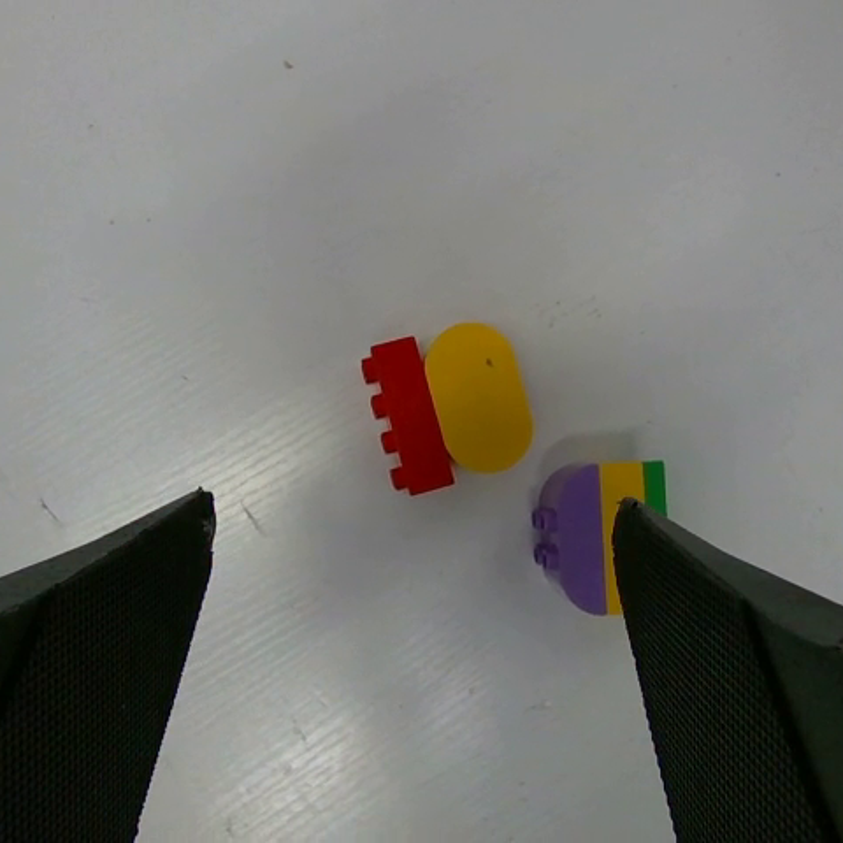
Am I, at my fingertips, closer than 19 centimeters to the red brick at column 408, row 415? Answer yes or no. Yes
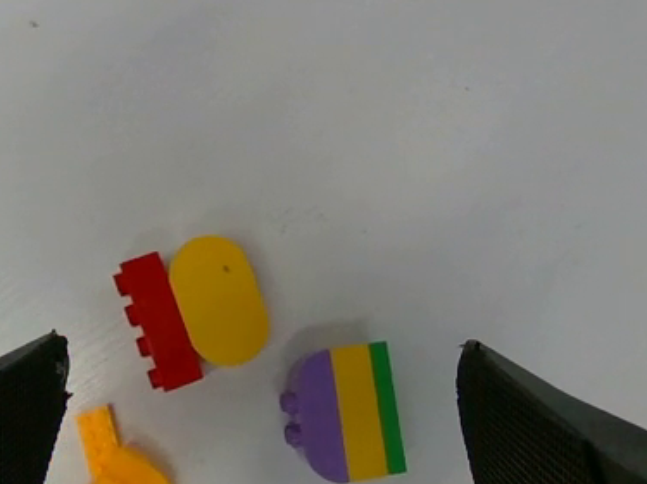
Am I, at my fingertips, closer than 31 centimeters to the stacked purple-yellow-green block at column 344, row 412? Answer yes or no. Yes
